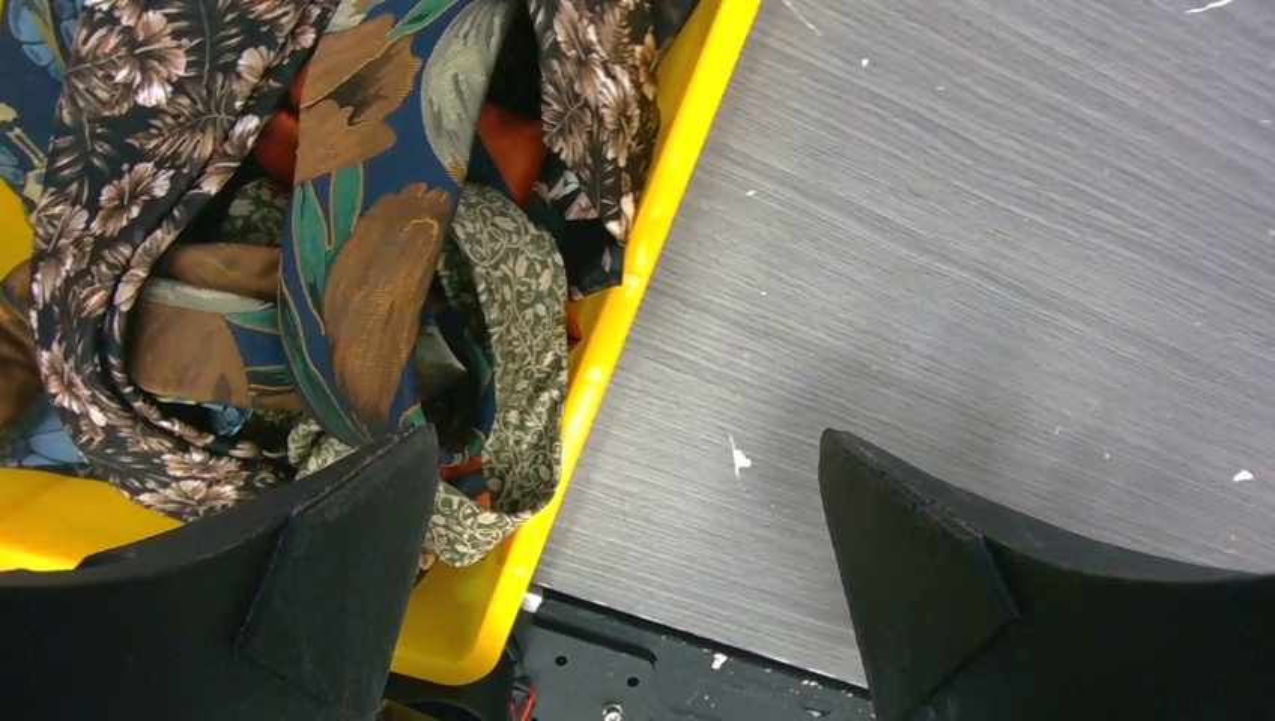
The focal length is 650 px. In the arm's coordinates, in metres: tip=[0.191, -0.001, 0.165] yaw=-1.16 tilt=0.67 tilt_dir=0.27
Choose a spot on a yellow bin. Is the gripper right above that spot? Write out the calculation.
Yellow bin: pixel (68, 518)
Going straight down, the gripper lands at: (602, 362)
Offset right in the image ≈ -0.214 m
Offset up in the image ≈ -0.065 m
Image right, in the arm's axes = (cos(yaw), sin(yaw)) = (cos(-1.16), sin(-1.16)) = (0.399, -0.917)
Image up, in the arm's axes = (-sin(yaw), cos(yaw)) = (0.917, 0.399)
Move = offset right · image right + offset up · image up = -0.214 · (0.399, -0.917) + (-0.065) · (0.917, 0.399) = (-0.145, 0.170) m
Target = tip + move = (0.191, -0.001) + (-0.145, 0.170) = (0.046, 0.169) m
Distance to move = √((-0.145)² + 0.170²) = 0.223 m
Lined up (within 0.02 m)? 0.223 ≥ 0.02, so no
